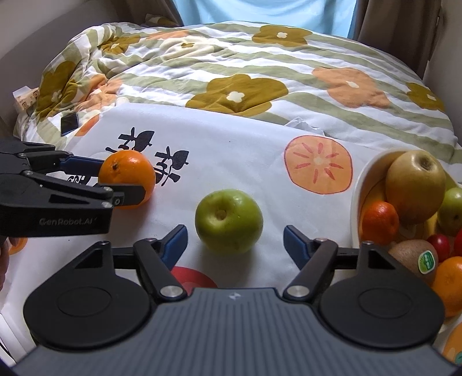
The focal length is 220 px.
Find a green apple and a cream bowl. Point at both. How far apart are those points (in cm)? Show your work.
Green apple: at (229, 221), depth: about 14.7 cm
Cream bowl: at (355, 200), depth: about 16.0 cm
Gap across the image: about 10.6 cm
Depth gap = 16.0 - 14.7 = 1.3 cm
Total distance = sqrt(gap across the image^2 + depth gap^2) = sqrt(10.6^2 + 1.3^2) = 10.7 cm
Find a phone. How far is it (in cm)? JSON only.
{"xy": [69, 124], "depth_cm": 62.4}
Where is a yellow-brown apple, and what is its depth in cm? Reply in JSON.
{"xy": [415, 185], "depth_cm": 14.2}
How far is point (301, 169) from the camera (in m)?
0.223
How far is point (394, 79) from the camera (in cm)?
64.8
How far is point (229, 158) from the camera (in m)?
0.237
